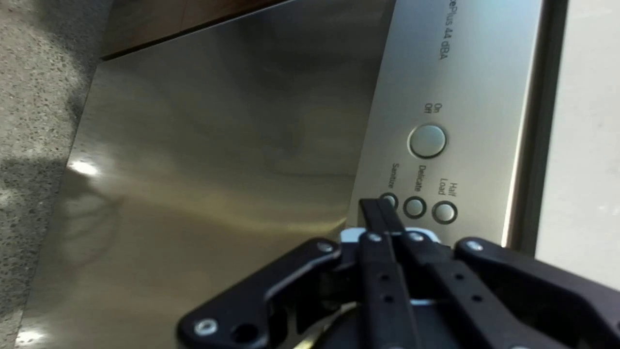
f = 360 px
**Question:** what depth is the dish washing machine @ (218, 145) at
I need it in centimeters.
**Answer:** The camera is 37.6 centimeters from the dish washing machine @ (218, 145).

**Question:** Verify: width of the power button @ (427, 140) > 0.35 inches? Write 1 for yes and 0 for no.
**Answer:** 1

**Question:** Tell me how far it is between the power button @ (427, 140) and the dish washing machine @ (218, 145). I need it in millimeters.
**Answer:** Best guess: 233 millimeters.

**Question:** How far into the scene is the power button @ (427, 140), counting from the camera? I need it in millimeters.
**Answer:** Somewhere near 215 millimeters.

